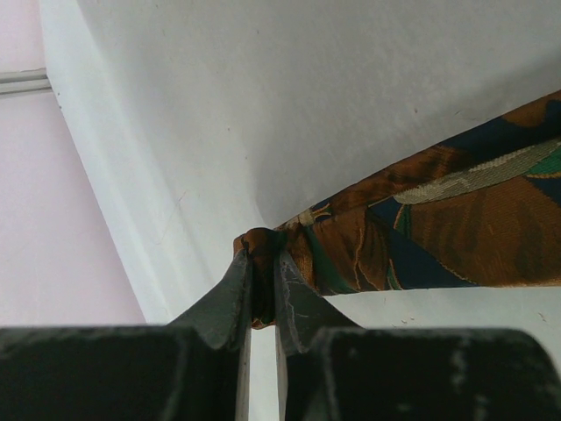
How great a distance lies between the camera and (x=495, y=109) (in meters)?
0.094

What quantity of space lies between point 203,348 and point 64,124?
77.0 centimetres

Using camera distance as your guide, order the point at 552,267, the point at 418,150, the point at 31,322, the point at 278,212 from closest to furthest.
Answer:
1. the point at 552,267
2. the point at 418,150
3. the point at 278,212
4. the point at 31,322

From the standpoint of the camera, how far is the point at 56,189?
63.9 centimetres

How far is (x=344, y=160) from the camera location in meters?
0.140

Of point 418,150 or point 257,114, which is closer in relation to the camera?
point 418,150

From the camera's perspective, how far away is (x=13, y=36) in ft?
1.826

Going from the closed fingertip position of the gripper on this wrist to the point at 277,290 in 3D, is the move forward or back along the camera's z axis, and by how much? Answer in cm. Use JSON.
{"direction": "back", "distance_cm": 5.1}

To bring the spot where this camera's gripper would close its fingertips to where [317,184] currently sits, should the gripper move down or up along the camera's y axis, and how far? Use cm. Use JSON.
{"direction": "up", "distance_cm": 2.9}

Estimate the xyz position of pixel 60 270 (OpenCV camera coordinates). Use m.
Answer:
(-0.360, 0.098, 0.604)

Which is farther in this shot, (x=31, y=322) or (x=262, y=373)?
(x=31, y=322)

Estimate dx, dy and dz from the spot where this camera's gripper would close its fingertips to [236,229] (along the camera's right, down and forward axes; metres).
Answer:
(-0.021, -0.006, 0.083)

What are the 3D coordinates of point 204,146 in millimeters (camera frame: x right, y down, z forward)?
(-47, -39, 231)

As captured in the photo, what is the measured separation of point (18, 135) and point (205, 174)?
57.6cm

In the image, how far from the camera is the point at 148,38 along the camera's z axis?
0.250 m

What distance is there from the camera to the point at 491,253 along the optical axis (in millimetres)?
90

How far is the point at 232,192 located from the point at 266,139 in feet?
0.177

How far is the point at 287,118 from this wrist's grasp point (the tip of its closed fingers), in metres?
0.058

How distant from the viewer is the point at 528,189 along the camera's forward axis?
0.080 meters

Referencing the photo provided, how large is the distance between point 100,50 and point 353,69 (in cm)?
31.1

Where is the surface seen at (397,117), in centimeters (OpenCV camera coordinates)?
(3.6, -2.9, 11.7)

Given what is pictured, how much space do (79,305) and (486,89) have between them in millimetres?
659

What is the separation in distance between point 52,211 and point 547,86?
70.1 cm

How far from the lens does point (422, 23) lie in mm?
101

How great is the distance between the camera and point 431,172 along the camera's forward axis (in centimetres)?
10.4

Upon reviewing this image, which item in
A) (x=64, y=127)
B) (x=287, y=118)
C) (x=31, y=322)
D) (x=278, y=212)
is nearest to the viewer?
(x=287, y=118)

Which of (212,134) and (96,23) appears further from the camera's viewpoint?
(96,23)
